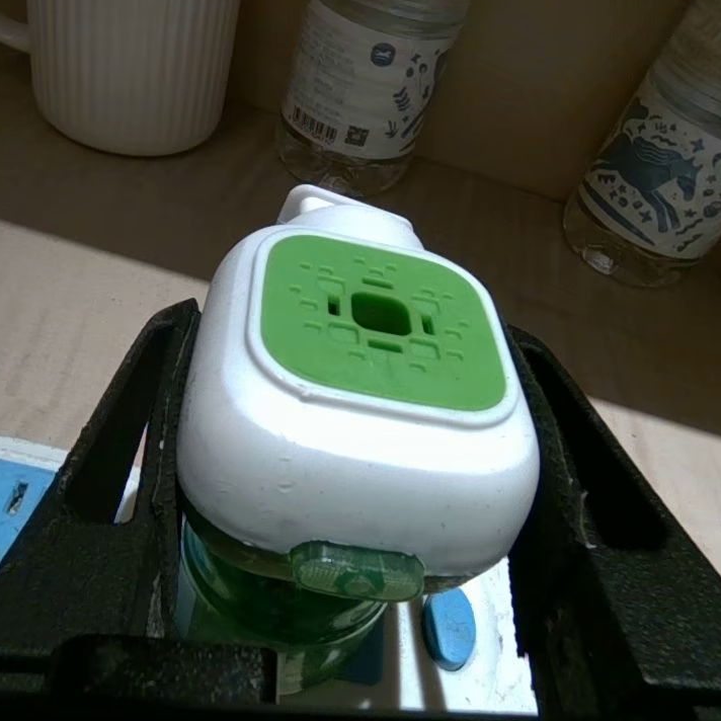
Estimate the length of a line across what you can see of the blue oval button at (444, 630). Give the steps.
Actual span: about 1.4 cm
Edges: (424, 634), (475, 625)
Span in pixels = sqrt((475 - 424)^2 + (634 - 625)^2) = 52 px
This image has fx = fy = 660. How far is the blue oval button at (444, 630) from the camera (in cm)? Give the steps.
Distance = focal length * actual span / span in pixels = 660 * 1.4 / 52 = 17.8 cm
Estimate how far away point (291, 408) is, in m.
0.075
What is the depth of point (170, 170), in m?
0.306
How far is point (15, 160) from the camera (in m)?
0.289
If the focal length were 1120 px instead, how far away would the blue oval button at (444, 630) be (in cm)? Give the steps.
Distance = focal length * actual span / span in pixels = 1120 * 1.4 / 52 = 30.2 cm
